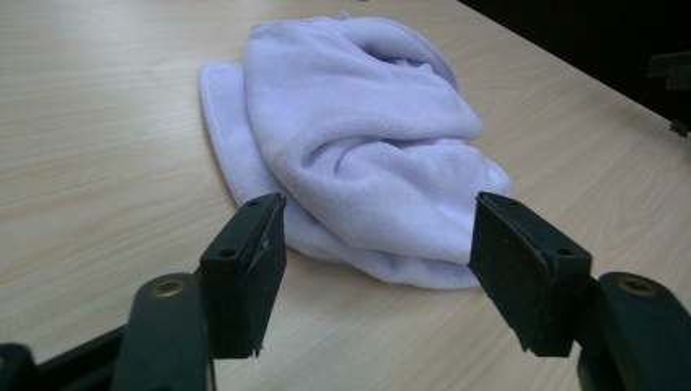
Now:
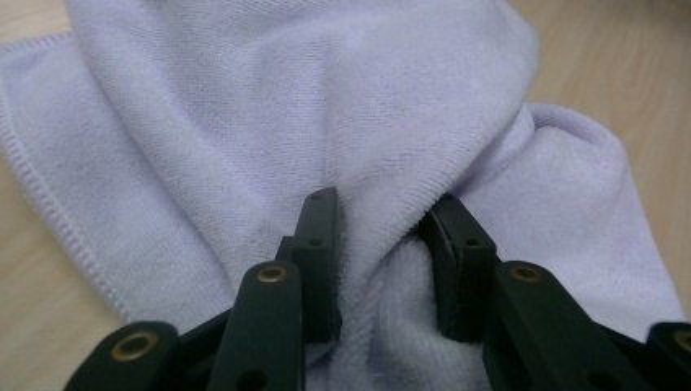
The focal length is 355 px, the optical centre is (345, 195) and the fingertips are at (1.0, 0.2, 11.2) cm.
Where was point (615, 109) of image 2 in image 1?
[623, 213]
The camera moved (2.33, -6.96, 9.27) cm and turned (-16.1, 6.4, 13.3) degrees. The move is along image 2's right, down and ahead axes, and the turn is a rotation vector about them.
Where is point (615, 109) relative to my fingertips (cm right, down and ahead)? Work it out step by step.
Match in image 1: (623, 213)
Lens distortion: small
With the camera's turn undone = (623, 213) rotated by (16.1, -6.4, -13.3) degrees = (561, 56)
Parallax in x = 561 - 615 = -54 px
Pixels from centre = 561 - 345 = 216 px
Depth = (focal length * move right - pixels from centre * move ahead) / parallax = (355 * 2.33 - 216 * 9.27) / (-54) = (827.15 - 2002.32) / (-54) = -1175.17 / (-54) = 21.8 cm
Right of the camera: about 16.8 cm
Down from the camera: about -5.3 cm
From the fingertips = (right, down, depth) - fingertips = (16.8, -5.3, 21.8) - (1.0, 0.2, 11.2) = (15.8, -5.5, 10.6) cm
Would the fingertips close on that exact spot? no
